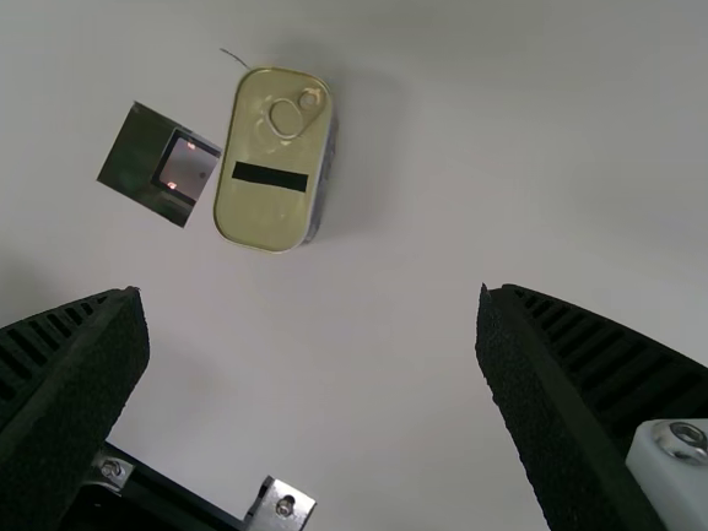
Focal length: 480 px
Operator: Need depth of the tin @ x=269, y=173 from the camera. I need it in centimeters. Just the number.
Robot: 27.2
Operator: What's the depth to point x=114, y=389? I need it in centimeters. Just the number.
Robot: 9.8
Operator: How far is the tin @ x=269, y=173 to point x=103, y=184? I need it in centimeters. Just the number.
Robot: 13.9
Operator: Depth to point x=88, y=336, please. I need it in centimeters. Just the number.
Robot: 9.2
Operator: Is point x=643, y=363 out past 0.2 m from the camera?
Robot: no
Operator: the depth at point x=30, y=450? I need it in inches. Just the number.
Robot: 2.7
